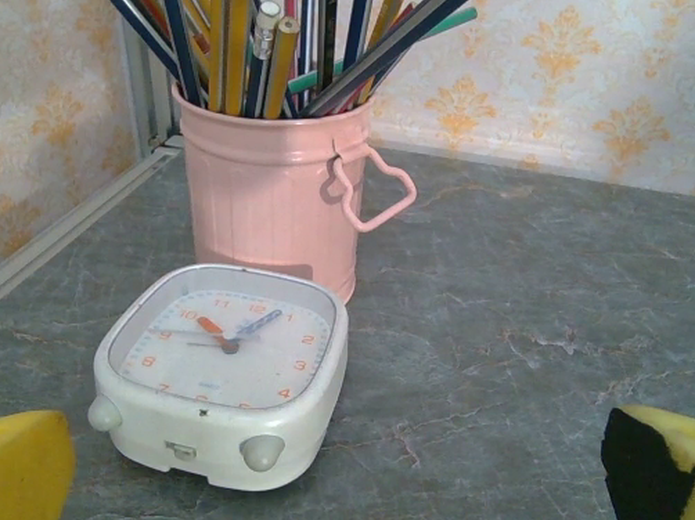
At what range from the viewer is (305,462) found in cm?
20.3

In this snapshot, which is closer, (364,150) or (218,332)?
(218,332)

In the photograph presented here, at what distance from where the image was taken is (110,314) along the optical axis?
0.285 metres

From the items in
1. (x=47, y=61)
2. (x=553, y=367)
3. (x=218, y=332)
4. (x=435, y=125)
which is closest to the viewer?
(x=218, y=332)

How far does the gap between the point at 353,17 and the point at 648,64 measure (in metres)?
0.329

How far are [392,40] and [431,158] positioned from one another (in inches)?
11.47

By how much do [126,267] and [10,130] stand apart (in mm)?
153

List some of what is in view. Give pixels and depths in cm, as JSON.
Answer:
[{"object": "rounded white clock", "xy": [222, 367], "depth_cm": 21.0}]

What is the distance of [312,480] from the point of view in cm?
21.6

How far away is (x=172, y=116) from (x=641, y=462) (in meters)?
0.532

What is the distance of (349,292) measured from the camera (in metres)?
0.306

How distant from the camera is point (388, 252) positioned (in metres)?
0.352

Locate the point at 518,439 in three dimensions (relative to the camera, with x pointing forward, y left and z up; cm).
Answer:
(24.0, -7.4, -7.7)

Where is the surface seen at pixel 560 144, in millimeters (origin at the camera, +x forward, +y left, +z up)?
(477, -185, 101)

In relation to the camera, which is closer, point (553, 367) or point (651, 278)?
point (553, 367)

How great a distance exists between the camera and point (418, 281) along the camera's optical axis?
0.329 m

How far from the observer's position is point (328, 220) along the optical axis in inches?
10.23

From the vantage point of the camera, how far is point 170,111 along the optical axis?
530 millimetres
